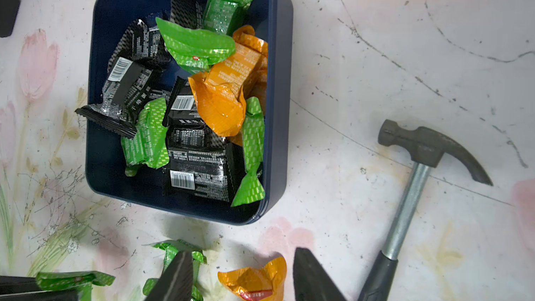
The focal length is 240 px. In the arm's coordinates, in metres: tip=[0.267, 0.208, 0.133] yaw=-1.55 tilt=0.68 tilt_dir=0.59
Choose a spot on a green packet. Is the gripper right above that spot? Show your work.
Green packet: at (251, 191)
Spot straight below the gripper: (297, 205)
Error right in the image ≈ -0.018 m
Error up in the image ≈ 0.017 m
Image right, in the arm's axes = (cos(yaw), sin(yaw)) = (cos(-1.55), sin(-1.55)) = (0.021, -1.000)
Image up, in the arm's axes = (-sin(yaw), cos(yaw)) = (1.000, 0.021)
Move = error right * image right + error up * image up = -0.018 * (0.021, -1.000) + 0.017 * (1.000, 0.021) = (0.017, 0.018) m
Target = tip + move = (0.267, 0.208) + (0.017, 0.018) = (0.284, 0.226) m
Length of the move = sqrt(0.017^2 + 0.018^2) = 0.025 m
Lined up (within 0.02 m)? 0.025 >= 0.02, so no
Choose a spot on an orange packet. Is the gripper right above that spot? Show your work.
Orange packet: at (256, 285)
Spot straight below the gripper: (297, 205)
Error right in the image ≈ -0.030 m
Error up in the image ≈ -0.060 m
Image right, in the arm's axes = (cos(yaw), sin(yaw)) = (cos(-1.55), sin(-1.55)) = (0.021, -1.000)
Image up, in the arm's axes = (-sin(yaw), cos(yaw)) = (1.000, 0.021)
Move = error right * image right + error up * image up = -0.030 * (0.021, -1.000) + (-0.060) * (1.000, 0.021) = (-0.061, 0.029) m
Target = tip + move = (0.267, 0.208) + (-0.061, 0.029) = (0.206, 0.237) m
Length of the move = sqrt((-0.061)^2 + 0.029^2) = 0.068 m
Lined up (within 0.02 m)? 0.068 >= 0.02, so no
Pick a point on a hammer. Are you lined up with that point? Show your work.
Hammer: at (425, 143)
Spot straight below the gripper: (297, 205)
Error right in the image ≈ 0.089 m
Error up in the image ≈ 0.048 m
Image right, in the arm's axes = (cos(yaw), sin(yaw)) = (cos(-1.55), sin(-1.55)) = (0.021, -1.000)
Image up, in the arm's axes = (-sin(yaw), cos(yaw)) = (1.000, 0.021)
Move = error right * image right + error up * image up = 0.089 * (0.021, -1.000) + 0.048 * (1.000, 0.021) = (0.050, -0.088) m
Target = tip + move = (0.267, 0.208) + (0.050, -0.088) = (0.317, 0.120) m
Length of the move = sqrt(0.050^2 + (-0.088)^2) = 0.101 m
Lined up (within 0.02 m)? 0.101 >= 0.02, so no
